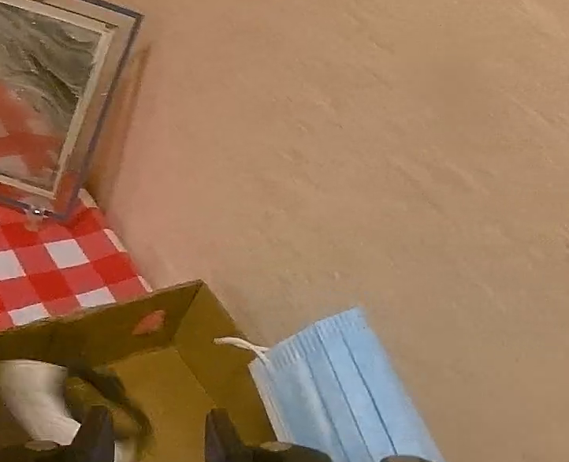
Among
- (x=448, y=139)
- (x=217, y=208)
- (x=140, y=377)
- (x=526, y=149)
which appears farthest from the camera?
(x=217, y=208)

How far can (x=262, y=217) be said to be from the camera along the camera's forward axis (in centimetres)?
37.5

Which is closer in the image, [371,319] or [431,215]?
[431,215]

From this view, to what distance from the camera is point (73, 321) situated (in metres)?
0.30

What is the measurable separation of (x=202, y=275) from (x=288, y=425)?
18.9 centimetres

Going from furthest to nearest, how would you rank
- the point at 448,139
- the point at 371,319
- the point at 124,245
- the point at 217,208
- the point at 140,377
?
the point at 124,245 > the point at 217,208 > the point at 140,377 > the point at 371,319 > the point at 448,139

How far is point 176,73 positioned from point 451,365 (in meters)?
0.28

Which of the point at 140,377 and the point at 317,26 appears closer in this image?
the point at 317,26

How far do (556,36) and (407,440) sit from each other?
187 mm

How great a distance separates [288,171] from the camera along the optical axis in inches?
14.00

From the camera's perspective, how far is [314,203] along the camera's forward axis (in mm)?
346

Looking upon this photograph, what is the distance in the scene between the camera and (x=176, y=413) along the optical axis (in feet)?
1.19

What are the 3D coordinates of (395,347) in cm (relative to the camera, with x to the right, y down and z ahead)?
(6.2, 6.2, 31.6)

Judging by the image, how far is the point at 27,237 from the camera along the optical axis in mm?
417

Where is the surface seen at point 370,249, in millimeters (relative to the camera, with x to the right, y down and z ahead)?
(48, 10, 322)

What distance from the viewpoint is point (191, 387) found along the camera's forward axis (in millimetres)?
384

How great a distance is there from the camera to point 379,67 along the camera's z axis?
1.003ft

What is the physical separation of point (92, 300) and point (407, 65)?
0.878 ft

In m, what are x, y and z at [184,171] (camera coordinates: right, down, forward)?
(-0.071, -0.044, 0.421)

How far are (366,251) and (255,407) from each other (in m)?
0.12

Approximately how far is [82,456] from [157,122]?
37.0 centimetres

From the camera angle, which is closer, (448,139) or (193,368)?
(448,139)

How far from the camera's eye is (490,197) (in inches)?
10.71
